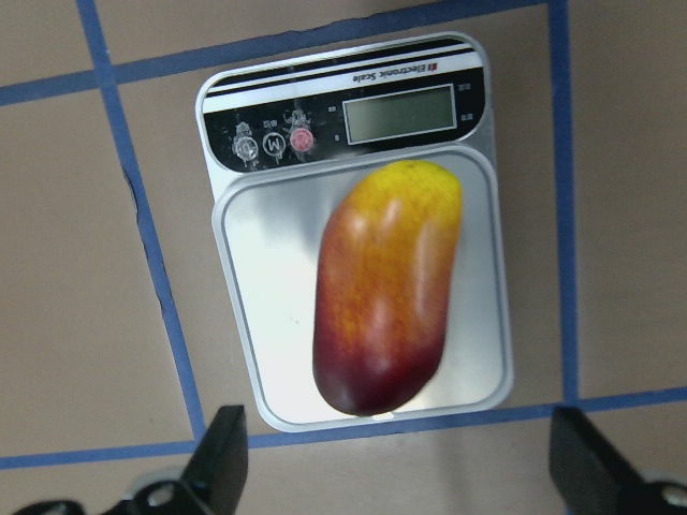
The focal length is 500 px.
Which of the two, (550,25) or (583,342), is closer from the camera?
(550,25)

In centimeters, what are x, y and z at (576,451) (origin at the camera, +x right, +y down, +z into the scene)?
(5.2, 4.6, 11.7)

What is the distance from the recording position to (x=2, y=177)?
289 millimetres

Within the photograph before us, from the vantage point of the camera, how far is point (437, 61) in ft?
0.804

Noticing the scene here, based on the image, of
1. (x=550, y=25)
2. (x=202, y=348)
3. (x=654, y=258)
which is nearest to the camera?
(x=550, y=25)

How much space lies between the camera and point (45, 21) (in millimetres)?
263

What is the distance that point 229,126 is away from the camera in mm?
259

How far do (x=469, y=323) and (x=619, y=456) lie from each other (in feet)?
0.587

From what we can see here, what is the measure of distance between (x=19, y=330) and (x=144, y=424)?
99 millimetres

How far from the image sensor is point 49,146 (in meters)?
0.283

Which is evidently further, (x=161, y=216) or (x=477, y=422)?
(x=477, y=422)

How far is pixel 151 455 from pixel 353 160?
0.250 m

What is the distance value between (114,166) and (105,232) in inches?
1.58

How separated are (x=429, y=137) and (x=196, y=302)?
0.559ft

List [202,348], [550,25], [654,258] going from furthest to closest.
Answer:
[202,348] → [654,258] → [550,25]

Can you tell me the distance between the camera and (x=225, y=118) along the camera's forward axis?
25.8 centimetres

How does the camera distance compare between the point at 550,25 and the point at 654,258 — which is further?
the point at 654,258

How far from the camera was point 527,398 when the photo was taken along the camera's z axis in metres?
0.319

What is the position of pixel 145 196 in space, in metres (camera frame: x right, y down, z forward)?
(-0.120, -0.034, 0.290)

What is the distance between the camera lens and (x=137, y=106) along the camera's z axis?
27.5 centimetres

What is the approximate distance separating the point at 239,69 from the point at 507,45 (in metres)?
0.138

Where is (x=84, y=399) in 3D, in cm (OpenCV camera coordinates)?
(-17.9, 9.6, 33.4)

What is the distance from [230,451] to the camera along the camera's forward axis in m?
0.119
